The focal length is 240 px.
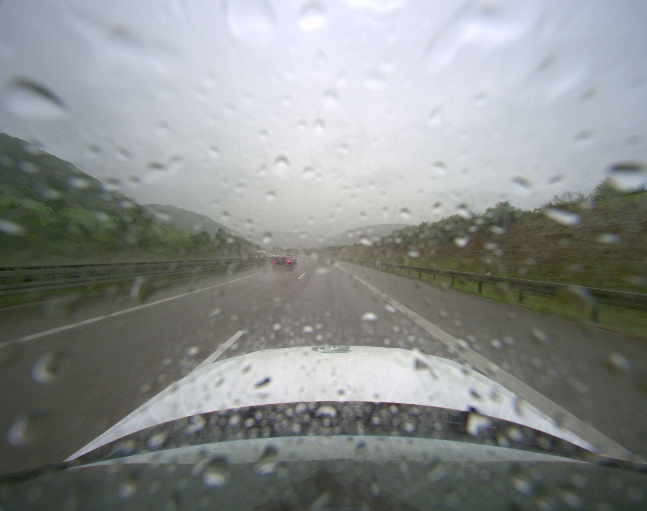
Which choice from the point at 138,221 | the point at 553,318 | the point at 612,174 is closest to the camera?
the point at 553,318

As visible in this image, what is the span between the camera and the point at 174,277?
15907 mm

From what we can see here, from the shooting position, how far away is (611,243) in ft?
33.8

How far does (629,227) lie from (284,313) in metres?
15.2

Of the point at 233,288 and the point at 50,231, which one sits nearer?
the point at 233,288

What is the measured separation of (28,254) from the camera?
27.0m

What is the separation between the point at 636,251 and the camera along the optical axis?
356 inches

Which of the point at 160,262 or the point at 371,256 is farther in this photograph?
the point at 371,256

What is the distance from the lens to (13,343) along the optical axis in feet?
14.4

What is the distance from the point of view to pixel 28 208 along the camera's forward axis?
30.2 m

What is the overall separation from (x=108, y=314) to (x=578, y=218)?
22.2 meters

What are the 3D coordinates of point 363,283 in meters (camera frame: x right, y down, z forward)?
(1.96, 1.58, 13.35)

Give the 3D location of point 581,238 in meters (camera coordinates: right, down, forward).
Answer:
(12.69, -0.77, 12.12)

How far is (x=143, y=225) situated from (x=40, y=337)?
196 feet

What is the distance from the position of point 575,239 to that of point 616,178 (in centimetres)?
1166

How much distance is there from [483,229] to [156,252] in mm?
55828

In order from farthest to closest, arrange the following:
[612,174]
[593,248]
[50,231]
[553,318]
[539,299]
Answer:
[50,231], [612,174], [593,248], [539,299], [553,318]

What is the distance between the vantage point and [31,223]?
1144 inches

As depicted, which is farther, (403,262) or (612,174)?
(403,262)

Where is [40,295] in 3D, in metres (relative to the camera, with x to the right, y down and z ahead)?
(-9.99, 1.40, 8.41)

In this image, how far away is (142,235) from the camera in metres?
49.2

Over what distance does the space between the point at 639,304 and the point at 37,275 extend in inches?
651

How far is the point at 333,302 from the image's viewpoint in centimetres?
789
